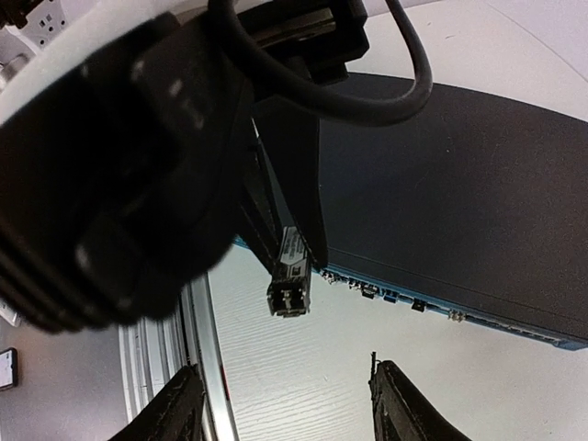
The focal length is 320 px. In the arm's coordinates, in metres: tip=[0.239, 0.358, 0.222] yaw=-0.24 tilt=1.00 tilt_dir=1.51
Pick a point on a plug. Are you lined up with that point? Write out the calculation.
Plug: pixel (289, 277)
Where the gripper would land if lowered straight down: (348, 381)
Error right in the picture ≈ 0.001 m
Error up in the picture ≈ 0.037 m
Picture right, in the arm's axes = (cos(yaw), sin(yaw)) = (cos(-0.24), sin(-0.24)) = (0.971, -0.238)
Picture up, in the arm's axes = (-sin(yaw), cos(yaw)) = (0.238, 0.971)
Move = error right * picture right + error up * picture up = 0.001 * (0.971, -0.238) + 0.037 * (0.238, 0.971) = (0.010, 0.036) m
New position = tip + move = (0.239, 0.358) + (0.010, 0.036) = (0.249, 0.394) m
Distance to move = sqrt(0.010^2 + 0.036^2) = 0.037 m
Lined up (within 0.02 m)? 0.037 >= 0.02, so no
